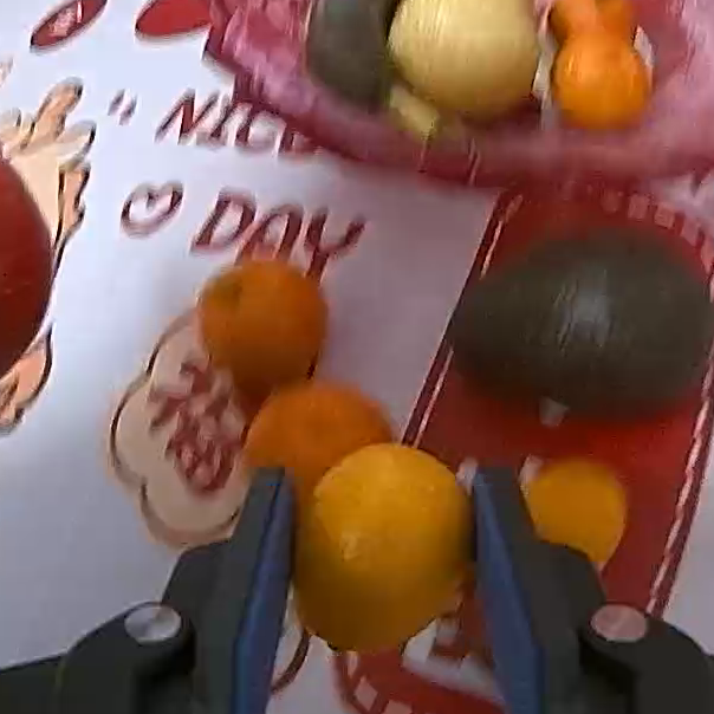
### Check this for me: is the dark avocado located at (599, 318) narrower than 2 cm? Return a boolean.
false

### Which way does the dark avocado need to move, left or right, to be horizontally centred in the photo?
left

